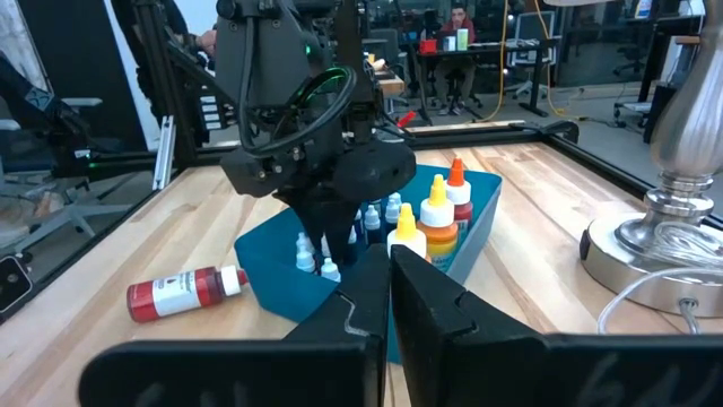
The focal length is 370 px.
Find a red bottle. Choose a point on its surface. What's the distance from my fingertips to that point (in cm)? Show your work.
Where the fingertips would meet: at (395, 266), depth ≈ 10.9 cm
Red bottle: at (197, 288), depth ≈ 32.9 cm
Forward = object depth - fingertip depth = 32.9 - 10.9 = 22.0 cm
Right of the fingertips ≈ -15.7 cm
Down from the fingertips ≈ 5.8 cm
Total distance = sqrt(forward^2 + right^2 + down^2) = sqrt(22.0^2 + (-15.7)^2 + 5.8^2) = 27.6 cm
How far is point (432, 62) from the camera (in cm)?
352.0
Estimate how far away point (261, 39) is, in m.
0.225
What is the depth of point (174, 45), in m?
0.647
